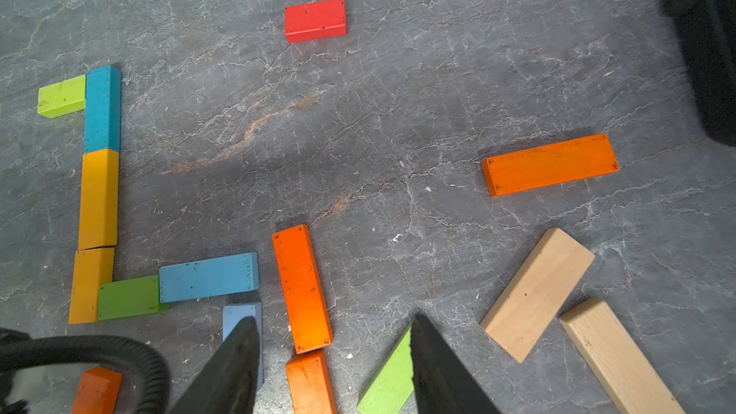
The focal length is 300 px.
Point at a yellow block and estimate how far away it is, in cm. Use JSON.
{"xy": [95, 261], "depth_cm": 28.0}
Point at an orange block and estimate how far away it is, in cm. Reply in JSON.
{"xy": [581, 159], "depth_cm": 22.8}
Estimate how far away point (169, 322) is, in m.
0.271
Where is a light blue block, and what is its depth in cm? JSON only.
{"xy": [222, 275], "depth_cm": 25.7}
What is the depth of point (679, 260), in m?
0.217
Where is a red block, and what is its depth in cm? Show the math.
Location: (317, 19)
Edges: (285, 25), (345, 16)
Apparent span = sqrt((345 - 285)^2 + (25 - 16)^2) = 61 px
Real span: about 6.0 cm
Depth = focal length * real span / apparent span = 300 * 6.0 / 61 = 29.5 cm
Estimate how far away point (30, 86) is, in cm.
35.8
